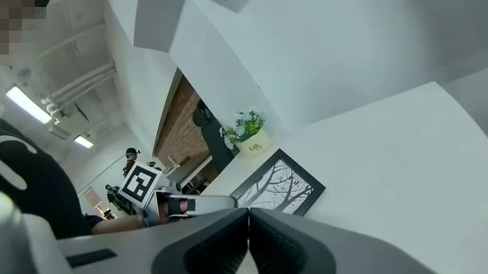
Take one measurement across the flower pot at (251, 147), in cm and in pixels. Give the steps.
Actual size ~ 12.0 cm
Edge pixels: (242, 152), (268, 137)
Apparent size = sqrt((268 - 242)**2 + (152 - 137)**2) = 30 px
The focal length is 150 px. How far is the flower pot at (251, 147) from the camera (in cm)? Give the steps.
Depth = focal length * actual size / apparent size = 150 * 12.0 / 30 = 60.0 cm
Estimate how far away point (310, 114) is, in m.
0.70
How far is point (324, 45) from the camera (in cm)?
48.6
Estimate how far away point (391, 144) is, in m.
0.22
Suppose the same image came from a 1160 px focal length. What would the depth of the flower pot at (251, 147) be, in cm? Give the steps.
Depth = focal length * actual size / apparent size = 1160 * 12.0 / 30 = 464.0 cm
